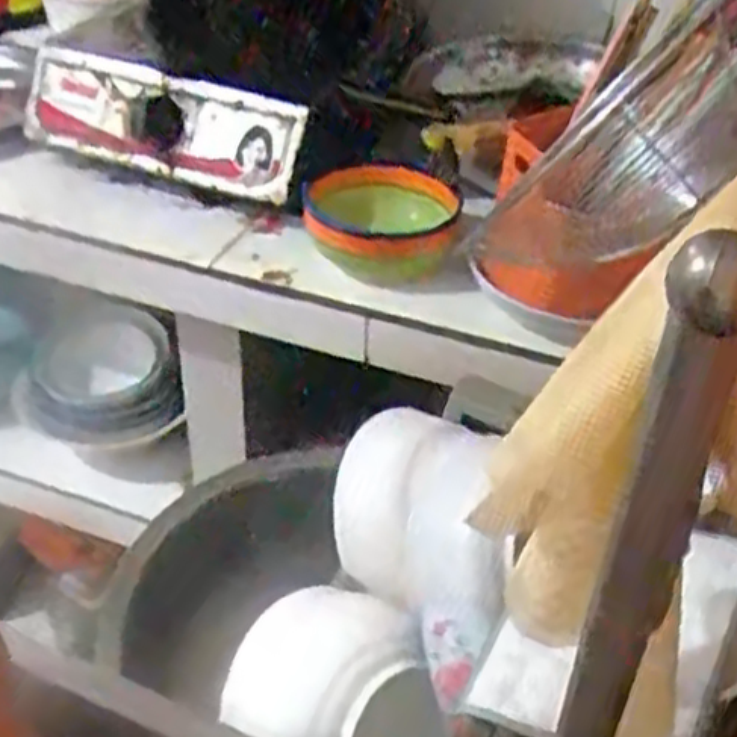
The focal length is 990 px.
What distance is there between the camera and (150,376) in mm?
1122

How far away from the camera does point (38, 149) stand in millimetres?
946

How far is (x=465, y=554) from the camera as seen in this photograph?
1.953 ft

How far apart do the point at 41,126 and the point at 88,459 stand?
1.204 feet

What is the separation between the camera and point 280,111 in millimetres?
867

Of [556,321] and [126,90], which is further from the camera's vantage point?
[126,90]

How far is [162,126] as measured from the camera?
912 millimetres

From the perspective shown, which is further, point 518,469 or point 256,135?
point 256,135

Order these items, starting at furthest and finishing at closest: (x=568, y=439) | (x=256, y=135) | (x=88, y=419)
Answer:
(x=88, y=419) > (x=256, y=135) > (x=568, y=439)

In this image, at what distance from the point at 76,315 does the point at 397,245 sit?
0.47 metres

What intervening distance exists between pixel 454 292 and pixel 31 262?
412 millimetres

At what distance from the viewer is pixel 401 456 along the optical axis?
26.70 inches

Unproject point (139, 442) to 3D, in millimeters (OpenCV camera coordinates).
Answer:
(-255, 83, 1113)

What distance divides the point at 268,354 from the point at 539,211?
0.902 feet

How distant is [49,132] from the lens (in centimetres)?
94.5

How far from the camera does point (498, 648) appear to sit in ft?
1.60

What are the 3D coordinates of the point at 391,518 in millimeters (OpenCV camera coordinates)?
(15, 99, 653)

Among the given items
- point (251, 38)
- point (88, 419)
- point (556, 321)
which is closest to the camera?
point (556, 321)

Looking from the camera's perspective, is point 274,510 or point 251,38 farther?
point 251,38

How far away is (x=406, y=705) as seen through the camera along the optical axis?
544mm

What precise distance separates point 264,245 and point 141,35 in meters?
0.36

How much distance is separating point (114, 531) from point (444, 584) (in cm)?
62.6

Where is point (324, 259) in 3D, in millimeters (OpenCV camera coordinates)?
(-37, -91, 843)
